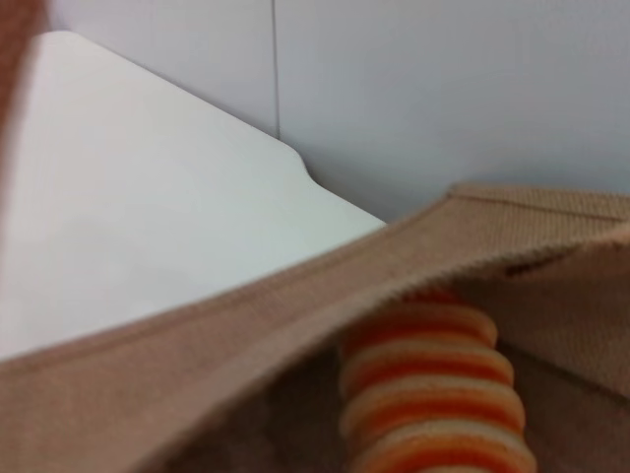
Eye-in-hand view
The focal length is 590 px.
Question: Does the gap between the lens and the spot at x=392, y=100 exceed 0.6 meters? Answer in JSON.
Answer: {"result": false}

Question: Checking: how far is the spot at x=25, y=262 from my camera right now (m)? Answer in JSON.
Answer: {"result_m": 0.371}

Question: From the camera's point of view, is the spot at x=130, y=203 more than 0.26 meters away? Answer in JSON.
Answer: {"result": true}

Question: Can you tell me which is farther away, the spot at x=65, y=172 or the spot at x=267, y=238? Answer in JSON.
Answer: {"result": "spot at x=65, y=172"}

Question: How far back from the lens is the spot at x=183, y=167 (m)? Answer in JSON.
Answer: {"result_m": 0.445}

